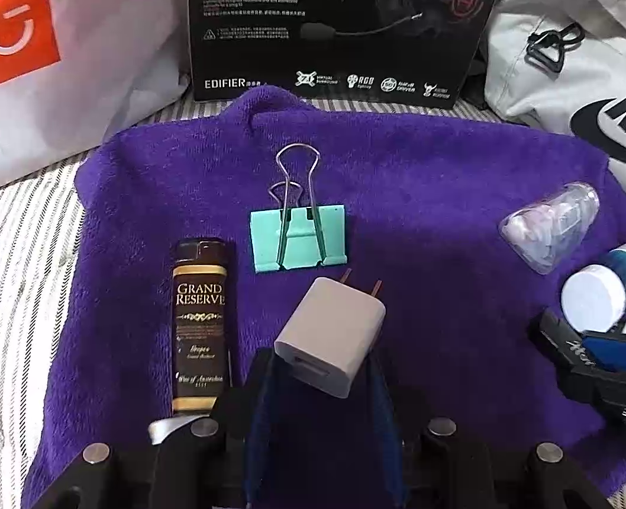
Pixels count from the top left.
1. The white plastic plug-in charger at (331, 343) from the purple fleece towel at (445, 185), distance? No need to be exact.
5 in
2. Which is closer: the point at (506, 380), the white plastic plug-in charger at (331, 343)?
the white plastic plug-in charger at (331, 343)
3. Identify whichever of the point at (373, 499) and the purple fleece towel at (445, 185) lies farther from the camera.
the purple fleece towel at (445, 185)
